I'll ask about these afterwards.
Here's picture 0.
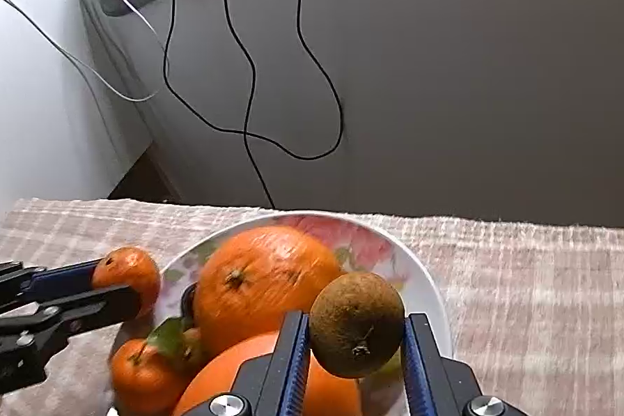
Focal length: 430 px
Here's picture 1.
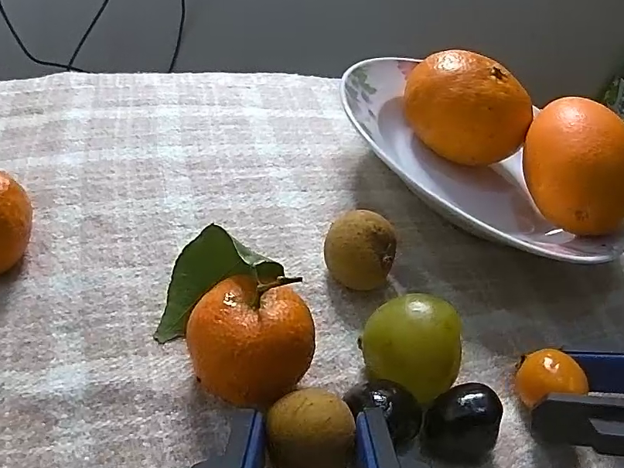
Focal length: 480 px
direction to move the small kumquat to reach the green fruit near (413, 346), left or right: left
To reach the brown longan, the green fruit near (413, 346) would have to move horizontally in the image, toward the left.
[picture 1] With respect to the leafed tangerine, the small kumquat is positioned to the right in the frame.
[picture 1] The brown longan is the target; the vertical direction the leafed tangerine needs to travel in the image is down.
